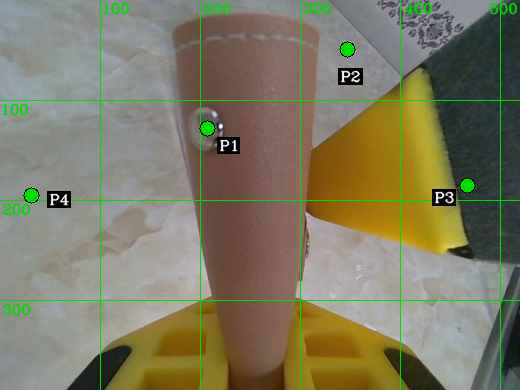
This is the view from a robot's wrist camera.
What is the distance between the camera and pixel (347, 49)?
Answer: 56.5 cm.
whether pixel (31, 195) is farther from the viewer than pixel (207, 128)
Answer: Yes.
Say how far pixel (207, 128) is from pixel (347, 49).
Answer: 60.1 cm.
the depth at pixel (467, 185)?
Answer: 5.4 cm.
